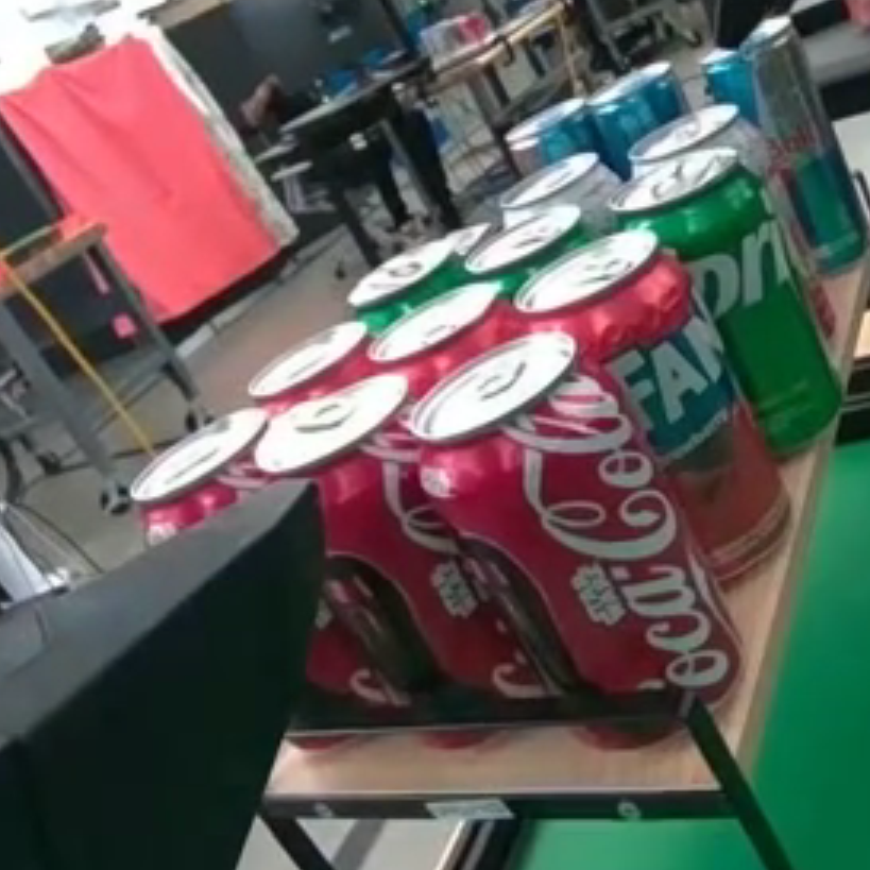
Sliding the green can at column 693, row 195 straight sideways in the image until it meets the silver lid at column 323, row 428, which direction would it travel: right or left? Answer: left
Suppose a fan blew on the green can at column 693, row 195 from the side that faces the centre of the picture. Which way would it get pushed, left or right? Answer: right
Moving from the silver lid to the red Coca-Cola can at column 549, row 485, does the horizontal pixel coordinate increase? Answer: yes
